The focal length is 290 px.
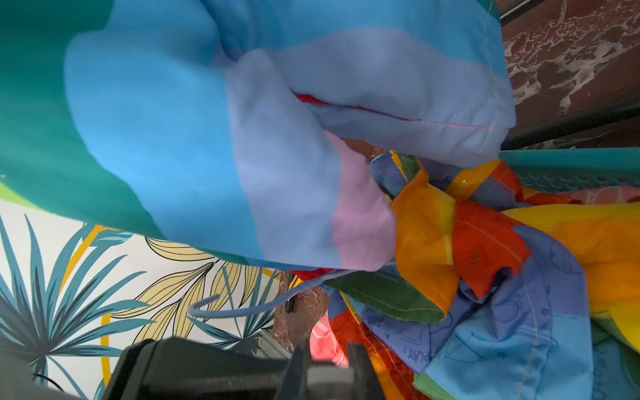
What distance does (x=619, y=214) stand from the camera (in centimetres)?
15.0

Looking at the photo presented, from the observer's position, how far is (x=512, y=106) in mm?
185

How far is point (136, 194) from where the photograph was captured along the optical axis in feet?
0.297

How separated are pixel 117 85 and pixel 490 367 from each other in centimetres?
22.4

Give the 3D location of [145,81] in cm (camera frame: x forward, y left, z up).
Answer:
(7.3, 4.3, 2.7)

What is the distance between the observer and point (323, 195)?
0.341ft

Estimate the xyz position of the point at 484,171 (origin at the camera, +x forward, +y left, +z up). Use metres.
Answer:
(0.216, -0.125, 0.020)

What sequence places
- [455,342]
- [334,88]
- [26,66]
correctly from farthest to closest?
[455,342], [334,88], [26,66]

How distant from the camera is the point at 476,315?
198 mm

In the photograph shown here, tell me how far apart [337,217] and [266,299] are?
79.5 centimetres

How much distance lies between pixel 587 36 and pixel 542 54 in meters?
0.041

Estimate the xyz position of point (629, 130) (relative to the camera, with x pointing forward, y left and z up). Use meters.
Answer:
(0.255, -0.283, 0.059)

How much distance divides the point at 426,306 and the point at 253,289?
0.691m

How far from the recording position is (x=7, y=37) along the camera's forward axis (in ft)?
0.227

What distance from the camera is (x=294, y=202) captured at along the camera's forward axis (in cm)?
10.6

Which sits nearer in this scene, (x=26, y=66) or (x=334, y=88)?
(x=26, y=66)

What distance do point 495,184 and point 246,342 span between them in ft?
2.599

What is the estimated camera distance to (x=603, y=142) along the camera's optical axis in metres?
0.270

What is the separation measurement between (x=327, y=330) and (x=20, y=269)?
0.647m

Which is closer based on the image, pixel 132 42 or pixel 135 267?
pixel 132 42

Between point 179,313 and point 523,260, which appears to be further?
point 179,313

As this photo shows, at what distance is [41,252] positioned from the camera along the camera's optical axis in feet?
1.974

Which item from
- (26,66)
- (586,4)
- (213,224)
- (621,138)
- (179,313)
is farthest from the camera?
(179,313)
